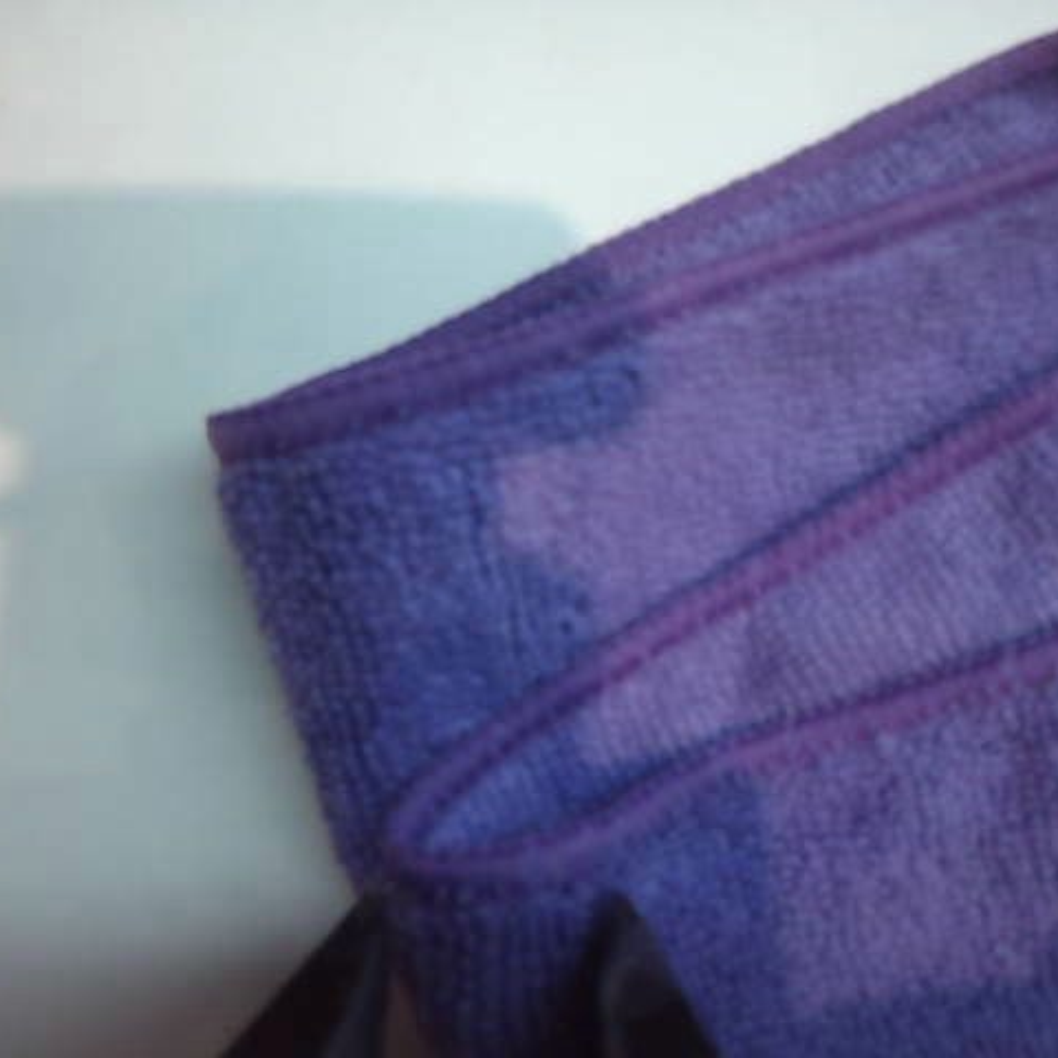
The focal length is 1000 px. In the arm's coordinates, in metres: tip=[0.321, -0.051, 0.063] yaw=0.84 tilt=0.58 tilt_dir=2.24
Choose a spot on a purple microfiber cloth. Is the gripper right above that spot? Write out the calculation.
Purple microfiber cloth: pixel (787, 578)
Where the gripper would land: (494, 904)
Error right in the image: about 0.034 m
Error up in the image: about 0.034 m
Image right, in the arm's axes = (cos(yaw), sin(yaw)) = (cos(0.84), sin(0.84)) = (0.667, 0.745)
Image up, in the arm's axes = (-sin(yaw), cos(yaw)) = (-0.745, 0.667)
Move = error right * image right + error up * image up = 0.034 * (0.667, 0.745) + 0.034 * (-0.745, 0.667) = (-0.003, 0.048) m
Target = tip + move = (0.321, -0.051) + (-0.003, 0.048) = (0.318, -0.003) m
Distance to move = sqrt((-0.003)^2 + 0.048^2) = 0.048 m
Lined up (within 0.02 m)? 0.048 >= 0.02, so no
